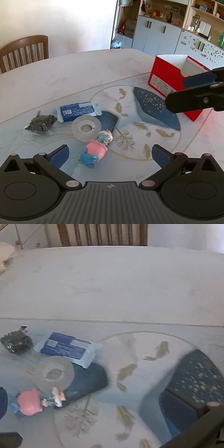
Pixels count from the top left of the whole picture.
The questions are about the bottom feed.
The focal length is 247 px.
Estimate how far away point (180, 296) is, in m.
0.444
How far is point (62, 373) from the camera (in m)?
0.345
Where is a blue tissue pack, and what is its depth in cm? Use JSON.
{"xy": [69, 348], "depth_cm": 36.9}
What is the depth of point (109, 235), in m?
1.157
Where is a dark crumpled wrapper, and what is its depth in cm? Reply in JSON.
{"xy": [17, 341], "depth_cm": 37.9}
